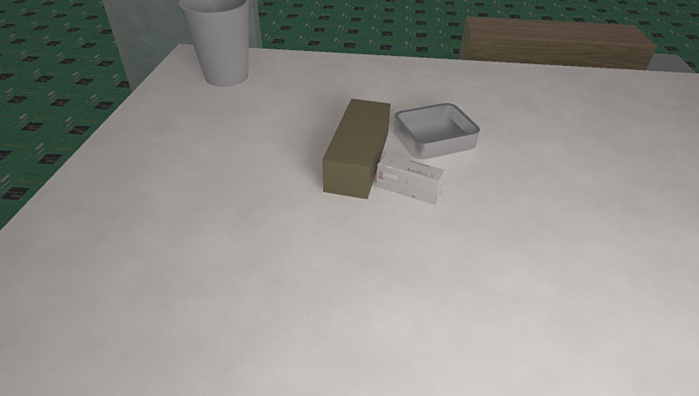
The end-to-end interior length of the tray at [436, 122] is 3 inches.
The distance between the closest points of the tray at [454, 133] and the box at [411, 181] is 2 inches.
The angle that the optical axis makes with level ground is 41 deg.
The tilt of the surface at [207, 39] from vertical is 7 deg.
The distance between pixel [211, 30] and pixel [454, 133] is 13 inches.
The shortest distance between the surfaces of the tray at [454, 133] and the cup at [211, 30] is 9 inches.
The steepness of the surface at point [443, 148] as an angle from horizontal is 90 deg.
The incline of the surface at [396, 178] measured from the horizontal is 90 deg.
